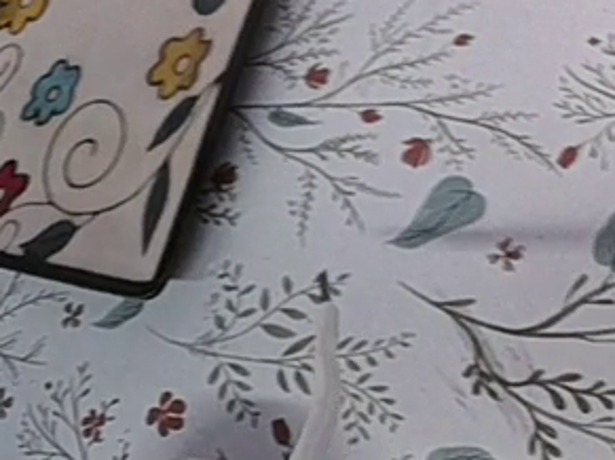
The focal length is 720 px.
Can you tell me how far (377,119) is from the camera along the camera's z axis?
258mm

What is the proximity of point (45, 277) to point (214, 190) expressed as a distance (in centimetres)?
7.8

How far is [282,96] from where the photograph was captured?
0.28m

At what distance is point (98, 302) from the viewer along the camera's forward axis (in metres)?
0.29

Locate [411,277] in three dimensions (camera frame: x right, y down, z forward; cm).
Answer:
(3.4, 1.5, 23.2)

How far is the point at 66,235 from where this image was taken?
0.946 ft

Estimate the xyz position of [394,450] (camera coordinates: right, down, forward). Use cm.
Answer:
(2.7, 6.7, 21.3)

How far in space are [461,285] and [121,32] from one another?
0.20 m

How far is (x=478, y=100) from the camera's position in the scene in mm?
242

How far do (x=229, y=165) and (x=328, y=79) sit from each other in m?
0.05

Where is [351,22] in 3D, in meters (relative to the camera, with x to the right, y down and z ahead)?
(0.018, -0.082, 0.279)

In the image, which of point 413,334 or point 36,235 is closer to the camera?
point 413,334

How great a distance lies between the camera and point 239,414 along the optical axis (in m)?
0.24

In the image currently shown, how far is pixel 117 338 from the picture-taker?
0.28m

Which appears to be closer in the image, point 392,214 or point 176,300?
point 392,214

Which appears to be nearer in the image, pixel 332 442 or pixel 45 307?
pixel 332 442

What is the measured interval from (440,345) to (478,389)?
0.74 inches

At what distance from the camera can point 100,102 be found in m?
0.32

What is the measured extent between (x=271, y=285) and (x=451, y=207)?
0.225ft

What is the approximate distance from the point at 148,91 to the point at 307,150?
83mm

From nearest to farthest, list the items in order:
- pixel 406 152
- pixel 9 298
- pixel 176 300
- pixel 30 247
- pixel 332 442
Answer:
pixel 332 442, pixel 406 152, pixel 176 300, pixel 30 247, pixel 9 298

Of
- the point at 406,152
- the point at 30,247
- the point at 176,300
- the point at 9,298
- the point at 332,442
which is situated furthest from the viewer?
the point at 9,298

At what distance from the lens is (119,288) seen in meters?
0.26
